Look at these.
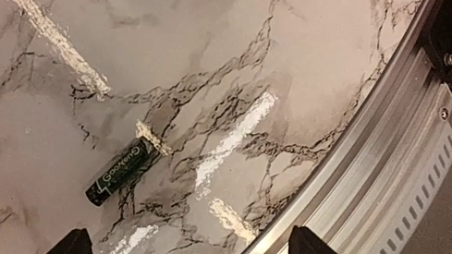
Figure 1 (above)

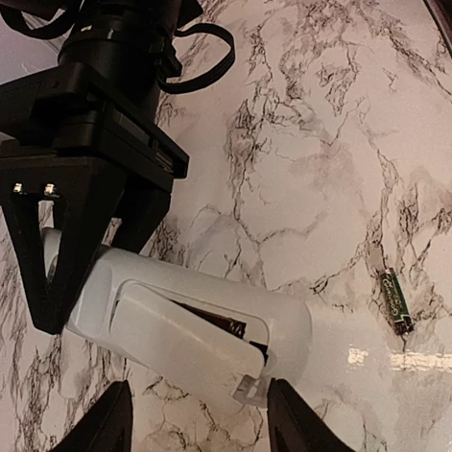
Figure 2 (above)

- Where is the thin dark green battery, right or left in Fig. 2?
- right
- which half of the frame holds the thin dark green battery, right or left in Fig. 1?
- left
